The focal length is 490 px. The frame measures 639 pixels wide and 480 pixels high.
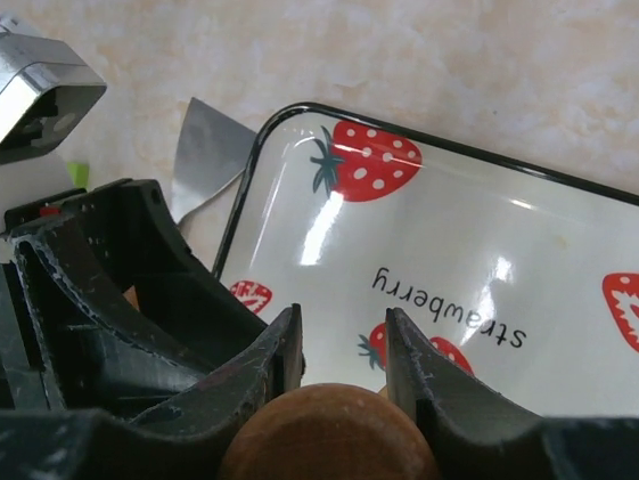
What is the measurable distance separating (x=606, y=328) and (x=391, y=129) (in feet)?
0.617

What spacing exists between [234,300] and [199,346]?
28 millimetres

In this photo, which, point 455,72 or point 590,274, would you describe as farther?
point 455,72

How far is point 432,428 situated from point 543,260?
0.838 feet

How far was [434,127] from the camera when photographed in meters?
0.336

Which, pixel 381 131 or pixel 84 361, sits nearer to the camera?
pixel 84 361

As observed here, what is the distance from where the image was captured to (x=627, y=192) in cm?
27.9

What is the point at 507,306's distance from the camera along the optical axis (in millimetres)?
304

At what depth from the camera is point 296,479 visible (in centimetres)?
6.7

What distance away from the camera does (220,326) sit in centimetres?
24.0

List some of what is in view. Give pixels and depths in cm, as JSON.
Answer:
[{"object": "tan wooden roller", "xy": [326, 457], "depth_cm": 6.8}, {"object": "white strawberry-printed tray", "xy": [559, 258], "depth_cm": 29.2}]

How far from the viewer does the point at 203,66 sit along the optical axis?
43.3 centimetres

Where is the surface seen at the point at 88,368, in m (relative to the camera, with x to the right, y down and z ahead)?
(-0.085, 0.048, 0.188)

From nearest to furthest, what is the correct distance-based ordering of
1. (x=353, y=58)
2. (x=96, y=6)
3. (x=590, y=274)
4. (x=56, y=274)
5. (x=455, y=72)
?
(x=56, y=274), (x=590, y=274), (x=455, y=72), (x=353, y=58), (x=96, y=6)

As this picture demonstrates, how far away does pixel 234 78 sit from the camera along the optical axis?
41.7cm

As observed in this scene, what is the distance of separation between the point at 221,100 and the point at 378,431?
0.391 m

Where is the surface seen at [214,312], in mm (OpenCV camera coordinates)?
(-49, 35, 239)

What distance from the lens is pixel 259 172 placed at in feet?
1.275
